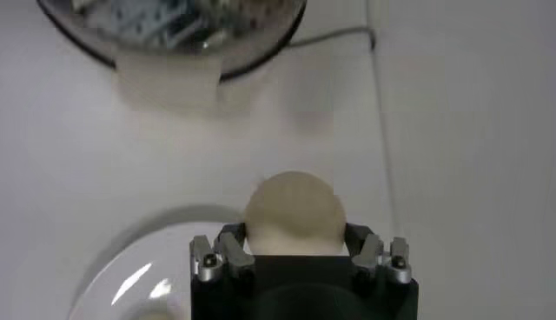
Going straight from the held baozi at 294,213 to the spot at pixel 453,229 covers 24.1 centimeters.
Looking at the spot at pixel 346,109 and the held baozi at 294,213, the camera sits closer to the held baozi at 294,213.
Of the spot at pixel 245,198 and the spot at pixel 441,256, the one nearer the lens is the spot at pixel 441,256.
The scene depth at the spot at pixel 453,229 is 34.0 centimeters.
Of the spot at pixel 466,258 and the spot at pixel 242,175, the one with the larger depth is the spot at pixel 242,175.
The estimated depth of the spot at pixel 444,17 from the camera is 36.1 centimeters.
